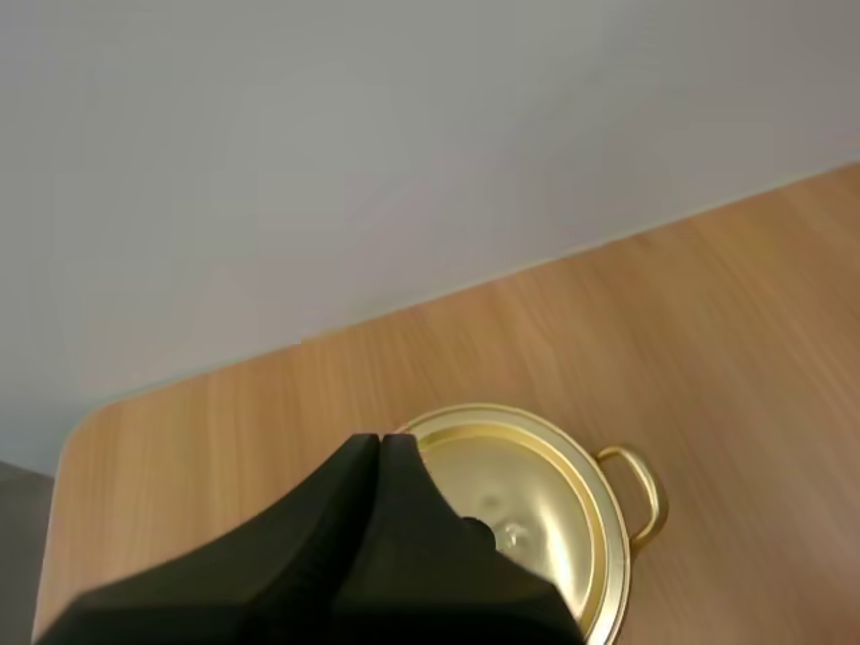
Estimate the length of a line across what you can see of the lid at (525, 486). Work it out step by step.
Physical size ≈ 14.5 cm
Endpoints: (446, 408), (628, 587)
Size in the image = sqrt((628 - 446)^2 + (587 - 408)^2) = 255 px
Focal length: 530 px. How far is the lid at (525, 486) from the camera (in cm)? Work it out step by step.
Distance from the camera = focal length * physical size / size in the image = 530 * 14.5 / 255 = 30.1 cm
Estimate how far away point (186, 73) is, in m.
0.249
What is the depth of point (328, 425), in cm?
43.7
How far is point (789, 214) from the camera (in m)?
0.458
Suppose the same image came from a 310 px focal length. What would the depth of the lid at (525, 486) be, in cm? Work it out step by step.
Distance from the camera = focal length * physical size / size in the image = 310 * 14.5 / 255 = 17.6 cm
